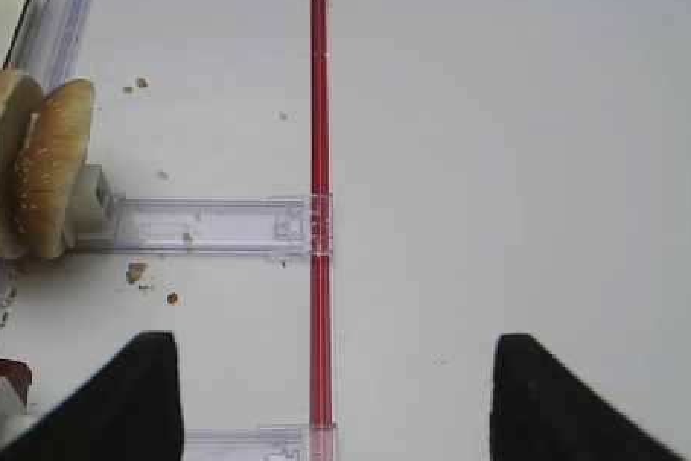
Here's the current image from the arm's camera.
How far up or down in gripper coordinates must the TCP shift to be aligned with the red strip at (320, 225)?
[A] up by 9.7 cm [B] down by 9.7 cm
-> [B]
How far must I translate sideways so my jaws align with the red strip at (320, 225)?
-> left by 0.8 cm
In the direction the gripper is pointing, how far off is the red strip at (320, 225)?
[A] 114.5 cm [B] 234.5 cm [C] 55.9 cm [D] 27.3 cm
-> [D]
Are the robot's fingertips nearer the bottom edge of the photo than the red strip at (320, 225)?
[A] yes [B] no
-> [A]
